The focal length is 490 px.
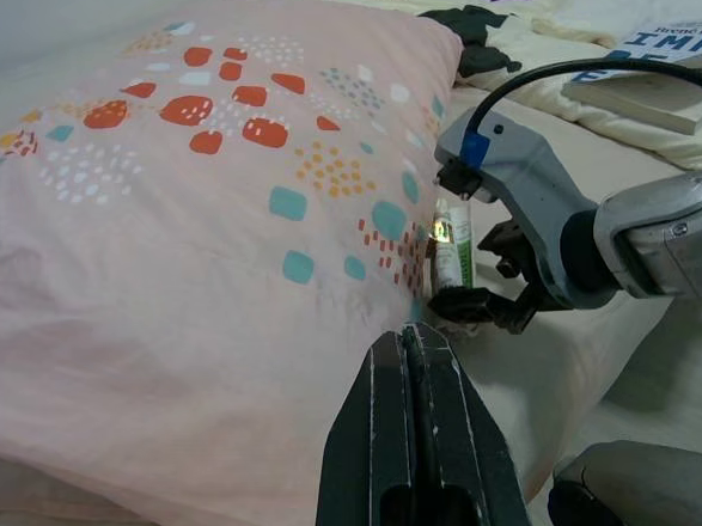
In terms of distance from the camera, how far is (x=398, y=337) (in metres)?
0.100

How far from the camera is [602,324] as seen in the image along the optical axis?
15.37 inches

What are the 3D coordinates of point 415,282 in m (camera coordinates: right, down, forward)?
(0.045, 0.014, 0.335)

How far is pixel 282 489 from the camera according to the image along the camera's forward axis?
231 mm

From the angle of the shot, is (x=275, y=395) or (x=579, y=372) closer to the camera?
(x=275, y=395)

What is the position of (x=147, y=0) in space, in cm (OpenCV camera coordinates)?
(-36.3, -47.0, 86.2)

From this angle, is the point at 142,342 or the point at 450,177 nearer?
the point at 142,342

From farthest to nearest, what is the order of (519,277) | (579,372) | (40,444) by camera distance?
1. (519,277)
2. (579,372)
3. (40,444)

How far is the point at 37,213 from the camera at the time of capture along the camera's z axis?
27.9cm

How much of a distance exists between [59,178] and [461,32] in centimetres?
60.2

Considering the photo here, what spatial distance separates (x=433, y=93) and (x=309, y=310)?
1.116 ft

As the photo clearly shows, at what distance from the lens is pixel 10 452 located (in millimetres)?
224

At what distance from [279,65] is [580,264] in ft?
1.025

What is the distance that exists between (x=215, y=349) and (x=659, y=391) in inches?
32.78

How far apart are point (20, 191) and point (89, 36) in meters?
0.687

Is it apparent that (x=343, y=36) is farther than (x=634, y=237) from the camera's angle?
Yes

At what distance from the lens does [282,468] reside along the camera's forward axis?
233 mm

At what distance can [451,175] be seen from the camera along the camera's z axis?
281 mm

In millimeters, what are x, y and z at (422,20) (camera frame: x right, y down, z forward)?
(95, -318, 625)

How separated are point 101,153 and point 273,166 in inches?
4.39

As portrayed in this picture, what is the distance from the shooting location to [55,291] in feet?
0.815

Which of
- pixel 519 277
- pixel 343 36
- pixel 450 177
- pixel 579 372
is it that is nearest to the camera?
pixel 450 177

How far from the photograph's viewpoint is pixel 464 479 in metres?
0.064
